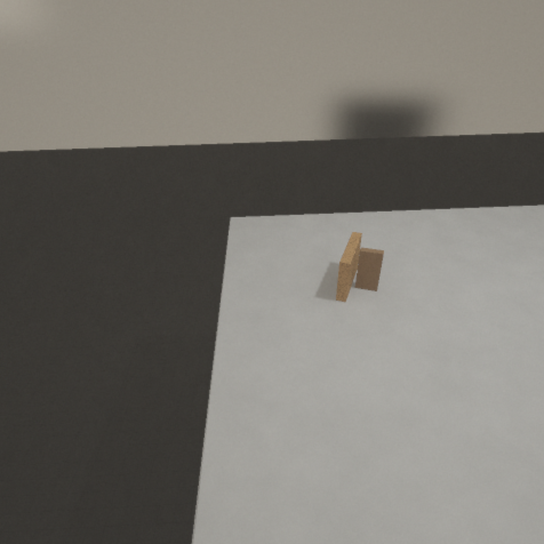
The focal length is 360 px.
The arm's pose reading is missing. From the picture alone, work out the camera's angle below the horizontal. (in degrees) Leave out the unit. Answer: 34
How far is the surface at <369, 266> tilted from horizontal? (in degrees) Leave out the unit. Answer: 90
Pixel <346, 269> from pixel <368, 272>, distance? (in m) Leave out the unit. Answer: 0.06
